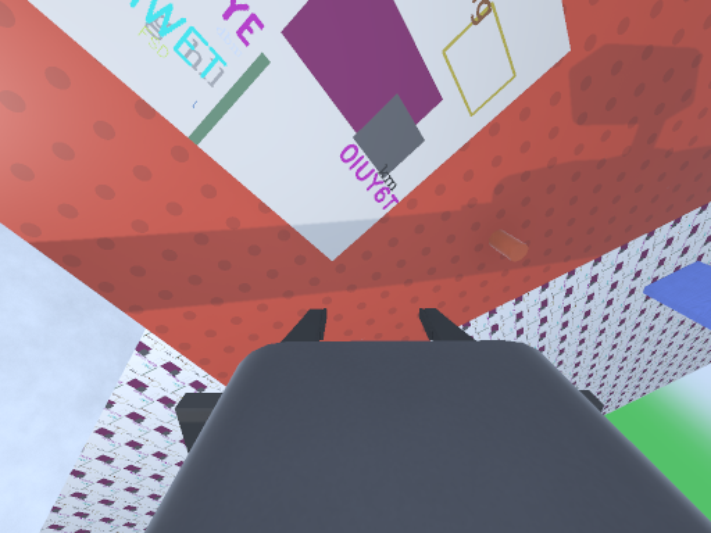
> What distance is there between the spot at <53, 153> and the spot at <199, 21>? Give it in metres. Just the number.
0.107
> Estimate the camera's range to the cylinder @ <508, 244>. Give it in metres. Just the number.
0.242
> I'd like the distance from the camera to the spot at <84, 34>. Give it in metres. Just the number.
0.129
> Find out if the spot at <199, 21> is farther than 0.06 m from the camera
Yes
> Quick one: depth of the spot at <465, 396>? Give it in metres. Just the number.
0.047
